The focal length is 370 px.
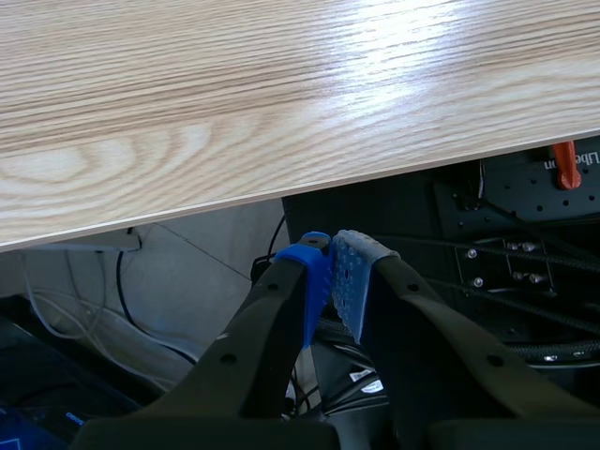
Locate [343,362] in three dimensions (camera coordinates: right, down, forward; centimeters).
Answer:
(4.3, 13.5, 38.3)

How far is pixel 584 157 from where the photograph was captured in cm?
40.0

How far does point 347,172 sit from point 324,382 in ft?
0.947

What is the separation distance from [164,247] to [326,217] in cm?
59.6

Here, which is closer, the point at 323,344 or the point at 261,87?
the point at 261,87

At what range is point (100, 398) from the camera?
76.2cm

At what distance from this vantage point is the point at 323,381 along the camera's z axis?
38.3 centimetres

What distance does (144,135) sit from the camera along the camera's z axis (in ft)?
0.507

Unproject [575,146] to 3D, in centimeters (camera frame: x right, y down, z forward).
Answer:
(29.8, -9.4, 39.8)

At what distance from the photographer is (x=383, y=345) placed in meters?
0.096

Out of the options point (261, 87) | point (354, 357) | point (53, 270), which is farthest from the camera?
point (53, 270)

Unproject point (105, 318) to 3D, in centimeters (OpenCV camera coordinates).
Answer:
(-46.3, 20.1, 85.9)

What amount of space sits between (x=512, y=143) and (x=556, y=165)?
0.298 m

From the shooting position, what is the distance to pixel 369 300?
102 mm

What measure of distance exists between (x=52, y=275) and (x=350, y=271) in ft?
3.143

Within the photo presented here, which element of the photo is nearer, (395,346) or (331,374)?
(395,346)

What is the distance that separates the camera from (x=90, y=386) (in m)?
0.764

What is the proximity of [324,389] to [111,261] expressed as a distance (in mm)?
682

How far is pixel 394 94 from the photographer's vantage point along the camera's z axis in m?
0.162

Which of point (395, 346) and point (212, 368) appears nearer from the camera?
point (212, 368)

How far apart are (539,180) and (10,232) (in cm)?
45.3

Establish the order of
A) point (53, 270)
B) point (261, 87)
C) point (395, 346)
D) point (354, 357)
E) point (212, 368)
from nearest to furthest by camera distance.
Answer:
point (212, 368) < point (395, 346) < point (261, 87) < point (354, 357) < point (53, 270)

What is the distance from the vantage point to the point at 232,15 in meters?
0.159
